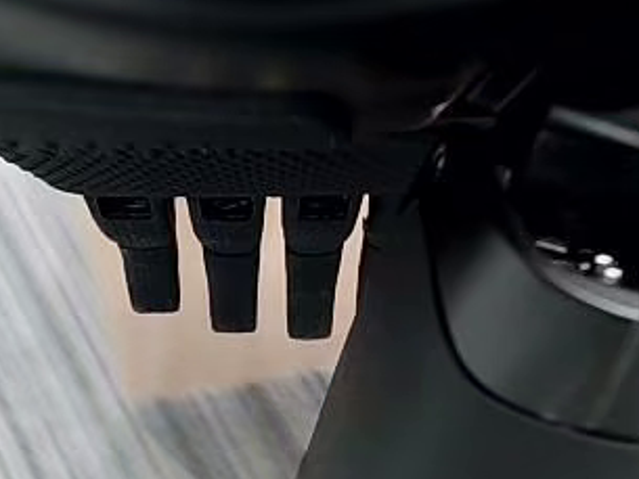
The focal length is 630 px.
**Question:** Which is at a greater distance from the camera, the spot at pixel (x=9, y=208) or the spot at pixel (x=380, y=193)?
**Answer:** the spot at pixel (x=9, y=208)

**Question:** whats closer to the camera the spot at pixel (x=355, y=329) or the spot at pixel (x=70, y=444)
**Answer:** the spot at pixel (x=355, y=329)

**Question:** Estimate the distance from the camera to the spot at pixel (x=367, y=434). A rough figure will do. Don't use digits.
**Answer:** seven centimetres

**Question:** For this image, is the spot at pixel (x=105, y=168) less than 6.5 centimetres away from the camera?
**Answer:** nope

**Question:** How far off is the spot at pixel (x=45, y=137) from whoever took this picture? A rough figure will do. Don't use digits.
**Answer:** seven centimetres

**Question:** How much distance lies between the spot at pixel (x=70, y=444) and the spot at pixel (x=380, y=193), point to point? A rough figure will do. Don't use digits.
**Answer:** fifty-eight centimetres

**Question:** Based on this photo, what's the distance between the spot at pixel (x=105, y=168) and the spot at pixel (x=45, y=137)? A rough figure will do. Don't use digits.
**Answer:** two centimetres

